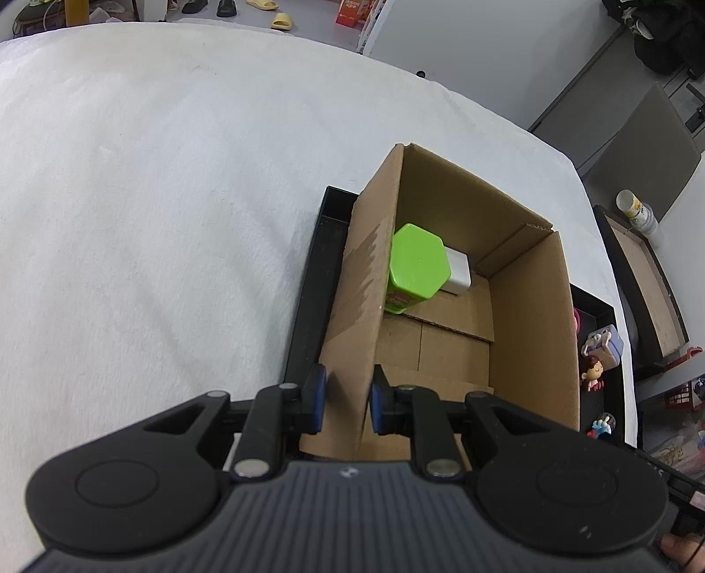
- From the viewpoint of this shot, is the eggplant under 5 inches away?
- I don't see any eggplant in this image.
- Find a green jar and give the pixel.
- (417, 269)
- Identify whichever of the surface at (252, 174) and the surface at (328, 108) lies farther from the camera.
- The more distant is the surface at (328, 108).
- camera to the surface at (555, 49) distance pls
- That's 35 inches.
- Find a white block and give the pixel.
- (458, 269)
